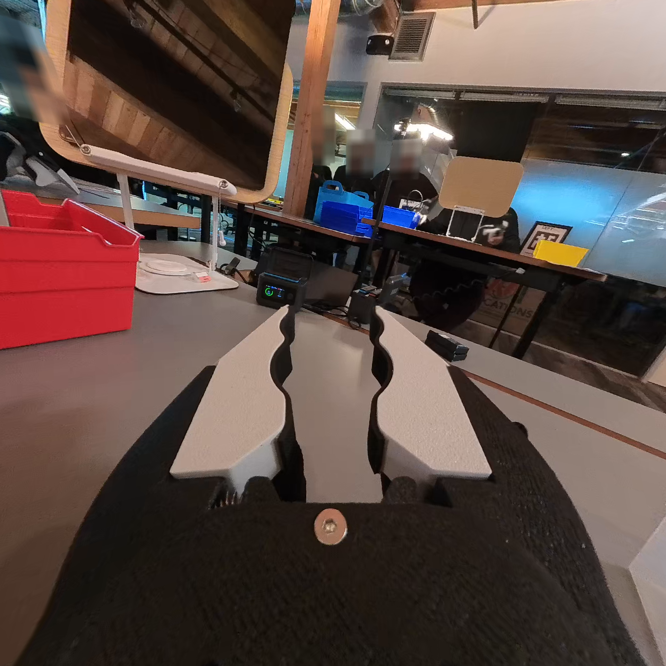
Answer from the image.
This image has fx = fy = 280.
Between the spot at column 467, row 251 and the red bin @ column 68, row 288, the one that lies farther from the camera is the spot at column 467, row 251.
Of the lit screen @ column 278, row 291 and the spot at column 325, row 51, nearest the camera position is the lit screen @ column 278, row 291.
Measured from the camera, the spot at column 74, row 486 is 15.0 cm away.
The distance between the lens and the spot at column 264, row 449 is 6.8 cm.
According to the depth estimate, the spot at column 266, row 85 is 43.9 cm from the camera.
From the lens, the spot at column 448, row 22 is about 295.7 cm away.
